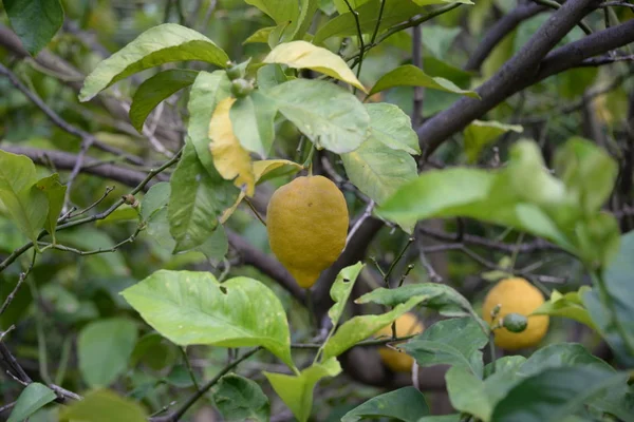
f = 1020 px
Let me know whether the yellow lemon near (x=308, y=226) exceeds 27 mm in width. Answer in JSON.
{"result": true}

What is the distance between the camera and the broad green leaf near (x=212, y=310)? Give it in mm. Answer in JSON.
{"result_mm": 776}

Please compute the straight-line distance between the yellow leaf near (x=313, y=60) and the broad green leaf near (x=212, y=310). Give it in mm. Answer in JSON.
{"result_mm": 203}

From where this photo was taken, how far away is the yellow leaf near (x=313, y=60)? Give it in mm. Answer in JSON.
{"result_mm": 747}

